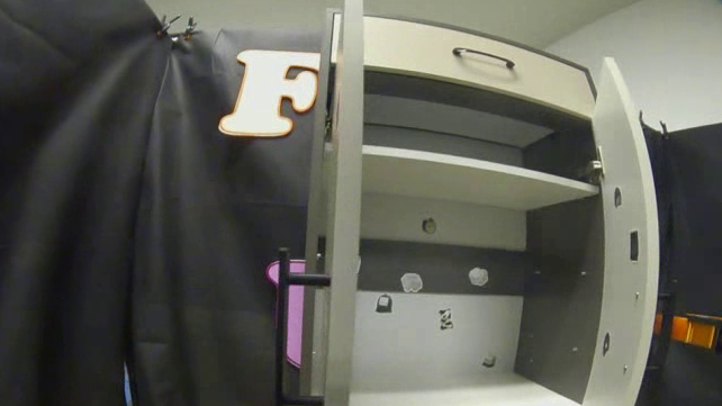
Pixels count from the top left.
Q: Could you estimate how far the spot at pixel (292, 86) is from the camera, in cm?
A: about 85.4 centimetres
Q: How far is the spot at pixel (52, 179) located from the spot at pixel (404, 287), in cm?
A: about 71.2 centimetres
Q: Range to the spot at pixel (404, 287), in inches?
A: about 28.4 inches
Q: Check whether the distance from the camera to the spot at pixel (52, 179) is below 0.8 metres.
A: yes
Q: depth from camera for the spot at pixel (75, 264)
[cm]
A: about 48.0 centimetres
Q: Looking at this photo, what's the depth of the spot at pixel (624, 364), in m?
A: about 0.391 metres
